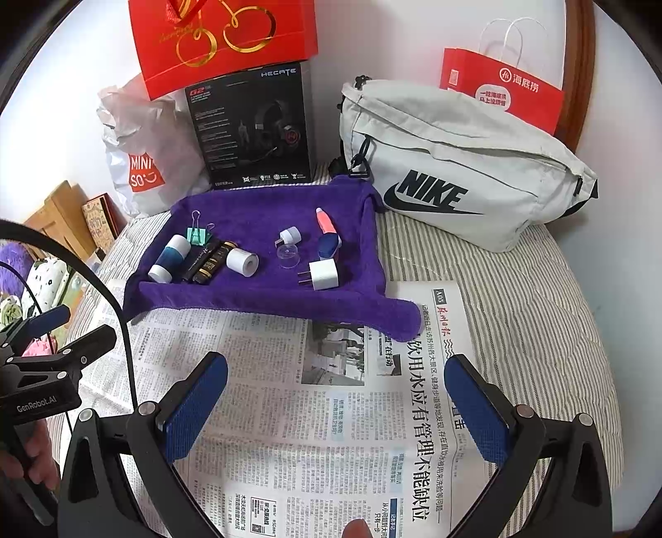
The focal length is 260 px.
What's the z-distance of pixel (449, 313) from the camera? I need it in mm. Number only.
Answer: 261
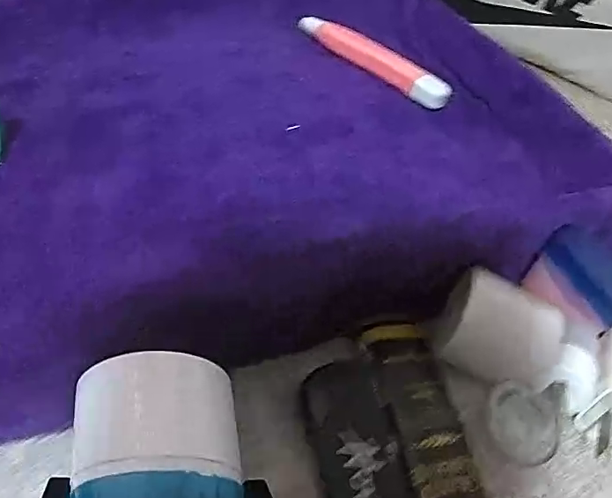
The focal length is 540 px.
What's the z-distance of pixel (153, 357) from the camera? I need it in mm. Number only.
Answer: 103
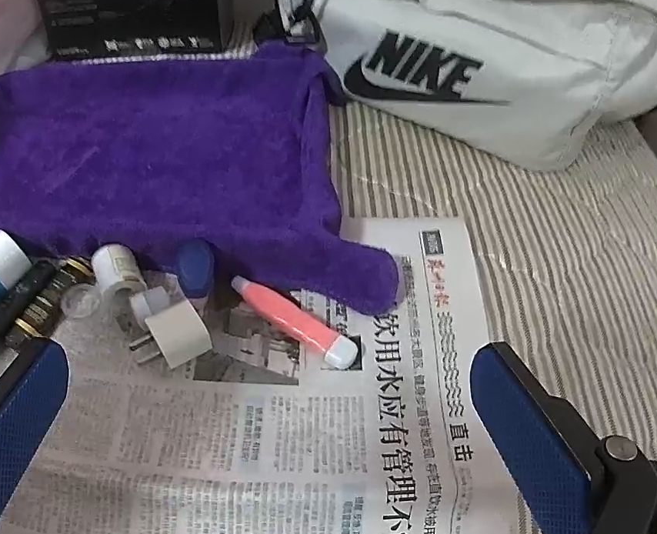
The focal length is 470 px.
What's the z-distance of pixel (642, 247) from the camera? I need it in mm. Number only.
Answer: 340
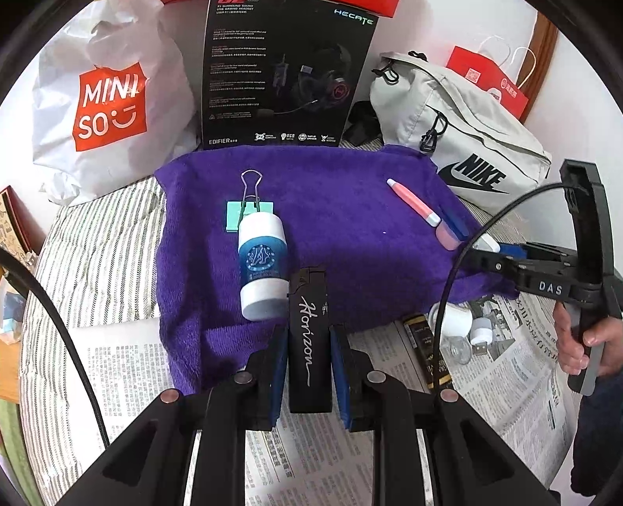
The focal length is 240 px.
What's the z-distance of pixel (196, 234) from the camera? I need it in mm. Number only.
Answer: 188
